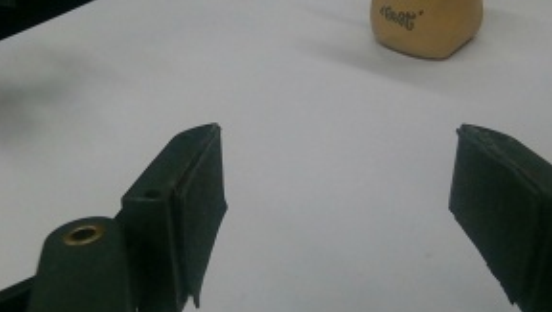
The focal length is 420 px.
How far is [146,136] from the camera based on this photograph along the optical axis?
1.025 ft

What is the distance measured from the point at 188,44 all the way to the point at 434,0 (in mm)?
239

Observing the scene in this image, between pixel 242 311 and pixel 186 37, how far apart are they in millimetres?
309

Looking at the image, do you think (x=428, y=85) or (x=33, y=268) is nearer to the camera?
(x=33, y=268)

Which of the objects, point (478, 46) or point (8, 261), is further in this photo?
point (478, 46)

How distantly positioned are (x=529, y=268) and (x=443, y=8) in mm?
244

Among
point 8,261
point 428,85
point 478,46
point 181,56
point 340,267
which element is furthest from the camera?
point 181,56

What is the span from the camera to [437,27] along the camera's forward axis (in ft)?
0.928

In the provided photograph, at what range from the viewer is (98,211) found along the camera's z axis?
26.4cm

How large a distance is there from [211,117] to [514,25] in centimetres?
25.1

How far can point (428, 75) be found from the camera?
0.293 m

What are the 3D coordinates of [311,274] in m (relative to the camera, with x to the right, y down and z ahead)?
(0.017, 0.057, 0.201)

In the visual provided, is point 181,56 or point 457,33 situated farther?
point 181,56

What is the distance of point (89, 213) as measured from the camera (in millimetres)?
265

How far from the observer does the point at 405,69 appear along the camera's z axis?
305 mm

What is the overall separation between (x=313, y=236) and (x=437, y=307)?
0.224 ft

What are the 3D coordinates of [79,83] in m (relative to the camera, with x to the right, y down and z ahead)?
(-0.183, -0.069, 0.398)

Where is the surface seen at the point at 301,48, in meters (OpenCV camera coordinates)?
(0.023, -0.094, 0.361)

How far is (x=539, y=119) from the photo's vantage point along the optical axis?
0.780 feet

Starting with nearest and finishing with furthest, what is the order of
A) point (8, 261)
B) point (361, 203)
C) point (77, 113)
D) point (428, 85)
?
point (361, 203), point (8, 261), point (428, 85), point (77, 113)

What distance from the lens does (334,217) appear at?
22.2 cm

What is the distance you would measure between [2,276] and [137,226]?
8.61 inches

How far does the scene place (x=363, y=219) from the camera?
0.710ft
